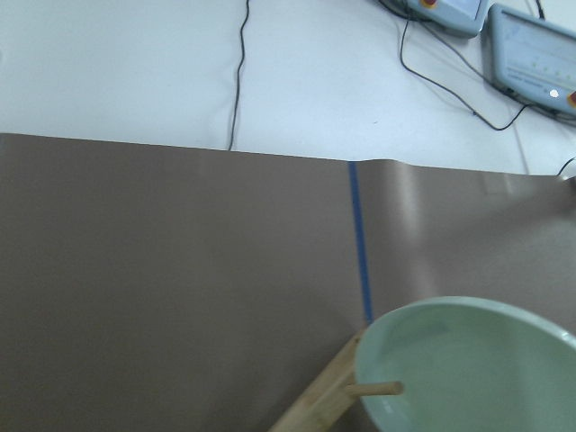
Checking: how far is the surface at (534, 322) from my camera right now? 25 centimetres
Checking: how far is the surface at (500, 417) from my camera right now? 30 centimetres
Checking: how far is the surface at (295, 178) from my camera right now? 51 centimetres
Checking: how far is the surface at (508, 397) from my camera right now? 29 centimetres
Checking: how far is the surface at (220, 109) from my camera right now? 64 centimetres
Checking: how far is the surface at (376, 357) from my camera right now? 34 centimetres
